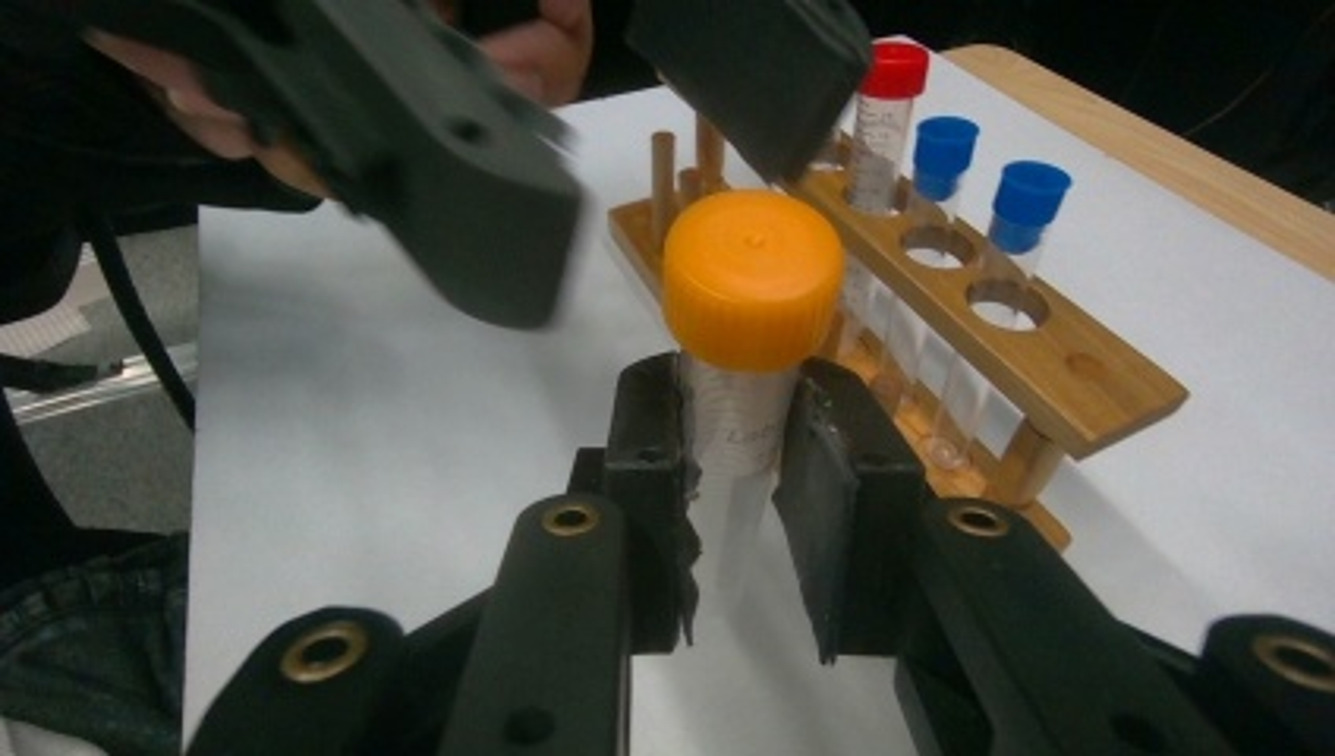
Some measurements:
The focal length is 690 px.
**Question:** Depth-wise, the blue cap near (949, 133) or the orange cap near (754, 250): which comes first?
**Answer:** the orange cap

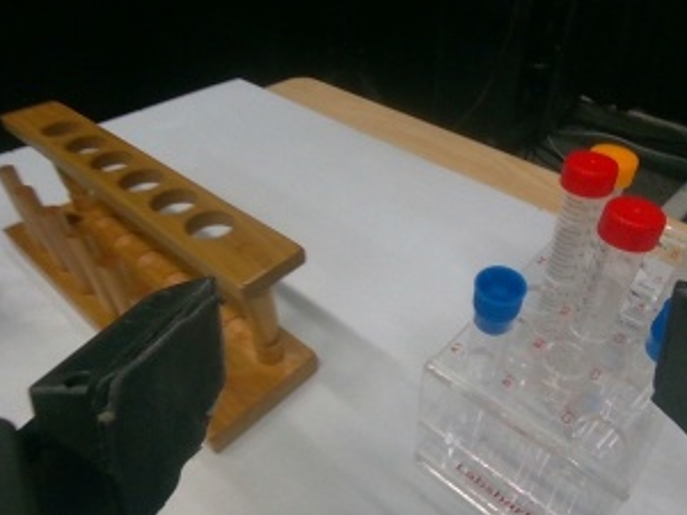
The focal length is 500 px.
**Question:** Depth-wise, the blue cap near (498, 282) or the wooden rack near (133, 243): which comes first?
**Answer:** the blue cap

